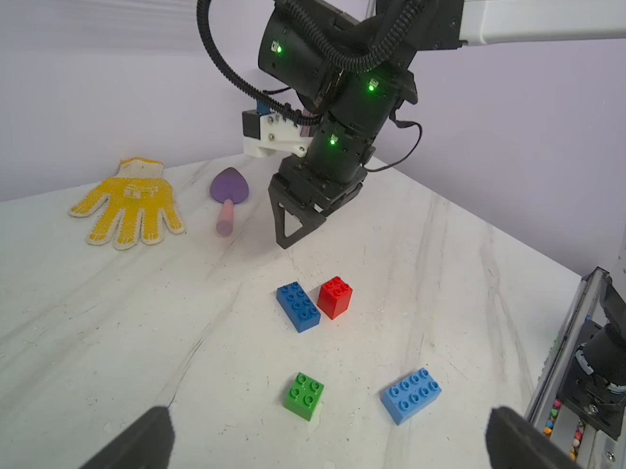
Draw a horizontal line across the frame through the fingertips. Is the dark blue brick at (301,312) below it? No
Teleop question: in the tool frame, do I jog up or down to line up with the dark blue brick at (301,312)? down
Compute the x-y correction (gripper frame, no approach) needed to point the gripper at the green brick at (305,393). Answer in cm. left by 3.2 / down by 19.9
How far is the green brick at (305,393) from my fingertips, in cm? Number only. 26.6
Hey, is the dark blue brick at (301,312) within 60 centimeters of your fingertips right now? Yes
